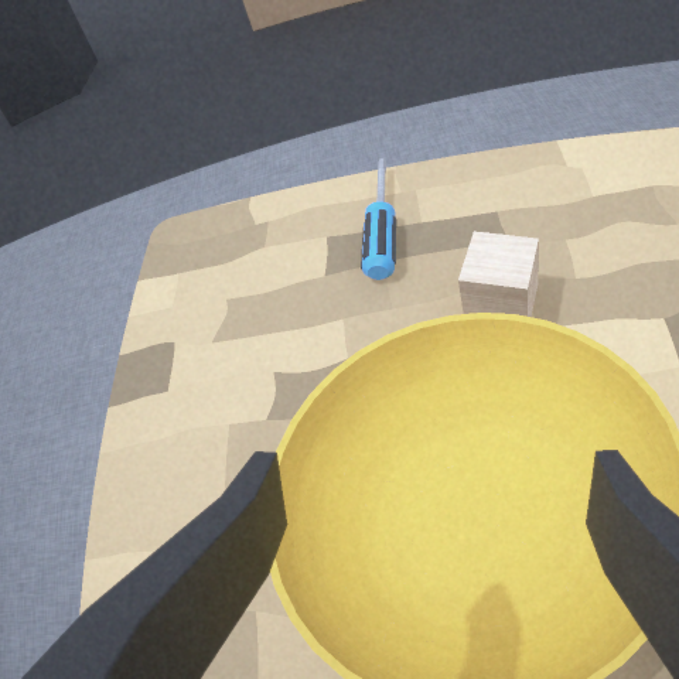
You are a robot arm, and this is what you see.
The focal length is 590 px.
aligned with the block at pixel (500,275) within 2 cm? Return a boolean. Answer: false
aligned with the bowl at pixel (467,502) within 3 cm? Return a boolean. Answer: false
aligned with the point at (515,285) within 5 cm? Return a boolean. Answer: true
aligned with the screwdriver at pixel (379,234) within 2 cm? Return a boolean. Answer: false
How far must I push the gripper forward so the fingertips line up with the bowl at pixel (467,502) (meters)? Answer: approximately 0.082 m
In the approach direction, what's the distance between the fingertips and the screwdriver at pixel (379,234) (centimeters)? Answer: approximately 18.7 cm
